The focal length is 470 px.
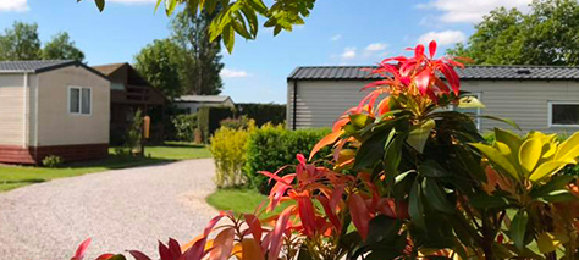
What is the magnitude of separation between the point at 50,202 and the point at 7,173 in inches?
205

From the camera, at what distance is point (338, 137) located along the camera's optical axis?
1.04m

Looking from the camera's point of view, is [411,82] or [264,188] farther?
[264,188]

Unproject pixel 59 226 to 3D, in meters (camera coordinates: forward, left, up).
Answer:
(7.09, 3.48, -1.46)

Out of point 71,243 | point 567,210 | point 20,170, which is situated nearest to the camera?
point 567,210

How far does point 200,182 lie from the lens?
12.1 meters

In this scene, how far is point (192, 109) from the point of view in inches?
1483

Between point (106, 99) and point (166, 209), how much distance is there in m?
11.7

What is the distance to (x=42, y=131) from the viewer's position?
1522cm

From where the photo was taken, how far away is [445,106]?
94cm

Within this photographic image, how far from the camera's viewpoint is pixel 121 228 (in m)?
7.04

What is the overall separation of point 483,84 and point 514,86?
837mm

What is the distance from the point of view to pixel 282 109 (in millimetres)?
32169

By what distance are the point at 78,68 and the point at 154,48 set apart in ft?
71.7

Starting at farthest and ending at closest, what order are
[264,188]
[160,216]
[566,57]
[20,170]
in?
[566,57] > [20,170] > [264,188] > [160,216]

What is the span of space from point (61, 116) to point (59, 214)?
939cm

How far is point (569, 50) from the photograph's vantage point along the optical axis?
3146 cm

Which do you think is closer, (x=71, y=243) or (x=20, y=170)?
(x=71, y=243)

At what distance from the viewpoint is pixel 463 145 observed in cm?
91

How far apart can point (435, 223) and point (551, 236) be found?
0.62 ft

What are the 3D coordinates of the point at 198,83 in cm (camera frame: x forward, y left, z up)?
(4943, 957, 488)

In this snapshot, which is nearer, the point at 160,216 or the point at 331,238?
the point at 331,238

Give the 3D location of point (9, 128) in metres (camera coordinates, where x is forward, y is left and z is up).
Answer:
(15.30, 9.24, 0.04)
